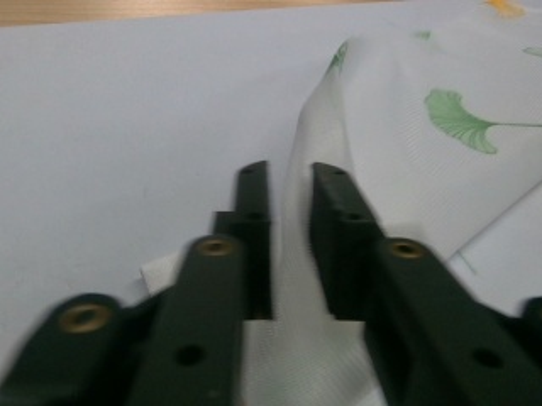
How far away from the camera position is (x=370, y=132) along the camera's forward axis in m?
0.196

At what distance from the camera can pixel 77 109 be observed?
0.166 m

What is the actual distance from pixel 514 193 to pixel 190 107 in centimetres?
17.3

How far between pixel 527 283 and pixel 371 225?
0.124 m

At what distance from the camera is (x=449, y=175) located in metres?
0.189

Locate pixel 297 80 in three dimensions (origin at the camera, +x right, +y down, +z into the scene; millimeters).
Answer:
(15, -70, 211)

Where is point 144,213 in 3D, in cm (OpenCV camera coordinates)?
(-5.0, 0.4, 14.4)

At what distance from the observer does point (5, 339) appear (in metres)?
0.110

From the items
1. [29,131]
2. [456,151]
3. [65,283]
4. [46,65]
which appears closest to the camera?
[65,283]

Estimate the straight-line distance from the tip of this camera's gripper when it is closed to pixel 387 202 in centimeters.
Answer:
7.7

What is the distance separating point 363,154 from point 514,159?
92 millimetres

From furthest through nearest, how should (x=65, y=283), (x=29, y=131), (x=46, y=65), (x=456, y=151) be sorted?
(x=456, y=151)
(x=46, y=65)
(x=29, y=131)
(x=65, y=283)

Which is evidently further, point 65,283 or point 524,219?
point 524,219

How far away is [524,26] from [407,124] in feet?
0.662

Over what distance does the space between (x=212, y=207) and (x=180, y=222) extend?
1.5cm

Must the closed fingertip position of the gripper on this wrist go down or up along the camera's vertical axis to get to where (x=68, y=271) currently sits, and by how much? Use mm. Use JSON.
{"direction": "down", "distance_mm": 22}

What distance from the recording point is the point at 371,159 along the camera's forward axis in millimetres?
187

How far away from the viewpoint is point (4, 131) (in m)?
0.151

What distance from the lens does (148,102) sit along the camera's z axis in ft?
0.584

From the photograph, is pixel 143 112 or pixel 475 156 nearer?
pixel 143 112

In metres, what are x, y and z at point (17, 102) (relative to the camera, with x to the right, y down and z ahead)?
(-0.113, -0.045, 0.161)

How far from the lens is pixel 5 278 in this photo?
120 mm

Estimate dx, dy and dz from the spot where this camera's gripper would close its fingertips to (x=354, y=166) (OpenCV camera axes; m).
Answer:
(0.033, -0.020, 0.069)

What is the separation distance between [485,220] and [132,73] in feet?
0.624

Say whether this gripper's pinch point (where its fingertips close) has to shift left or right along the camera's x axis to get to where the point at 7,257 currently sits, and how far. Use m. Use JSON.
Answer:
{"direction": "left", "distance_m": 0.098}

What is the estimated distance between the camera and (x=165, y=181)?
0.154 meters
